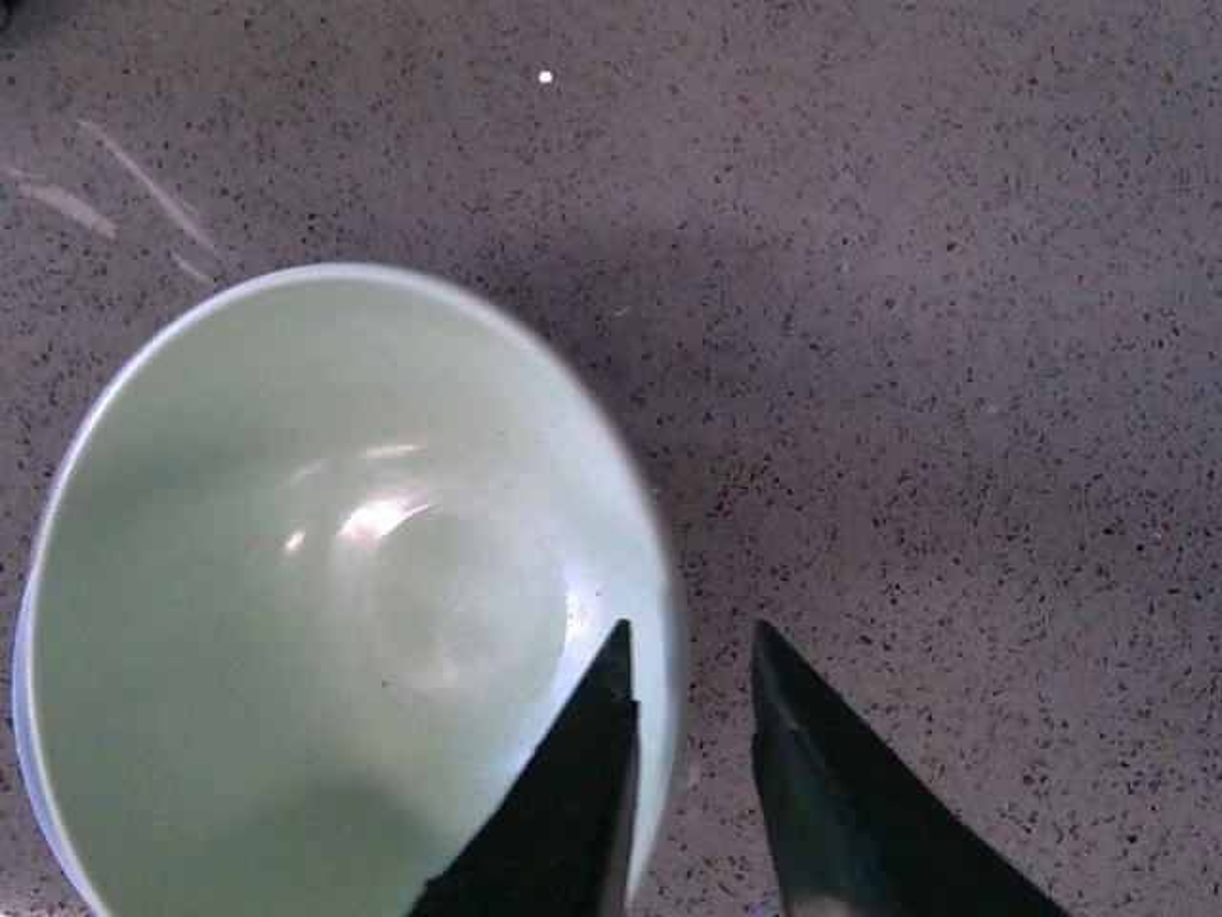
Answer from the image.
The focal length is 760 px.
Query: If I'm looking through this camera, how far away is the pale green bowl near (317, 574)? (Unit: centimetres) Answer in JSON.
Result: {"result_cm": 18.5}
